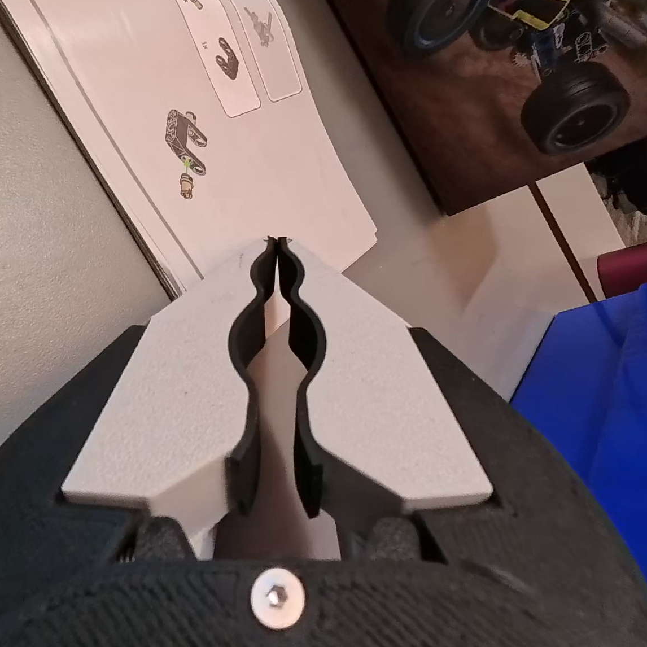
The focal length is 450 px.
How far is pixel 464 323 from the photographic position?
0.822ft

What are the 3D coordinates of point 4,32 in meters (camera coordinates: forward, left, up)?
(0.109, 0.088, 0.080)

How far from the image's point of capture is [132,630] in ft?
0.159

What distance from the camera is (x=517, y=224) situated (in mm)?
331

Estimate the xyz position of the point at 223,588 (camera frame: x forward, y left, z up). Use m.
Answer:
(0.053, 0.012, -0.029)

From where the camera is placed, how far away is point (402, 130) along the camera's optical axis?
0.783ft

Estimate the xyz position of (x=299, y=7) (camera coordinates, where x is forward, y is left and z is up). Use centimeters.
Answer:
(20.4, 1.2, 15.3)

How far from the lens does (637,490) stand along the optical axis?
0.553 feet

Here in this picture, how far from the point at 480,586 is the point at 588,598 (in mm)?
14

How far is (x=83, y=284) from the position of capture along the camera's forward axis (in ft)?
0.375

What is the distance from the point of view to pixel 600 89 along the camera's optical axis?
189 millimetres

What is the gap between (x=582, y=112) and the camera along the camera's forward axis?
0.645ft

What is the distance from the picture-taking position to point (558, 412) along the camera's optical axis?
0.233m
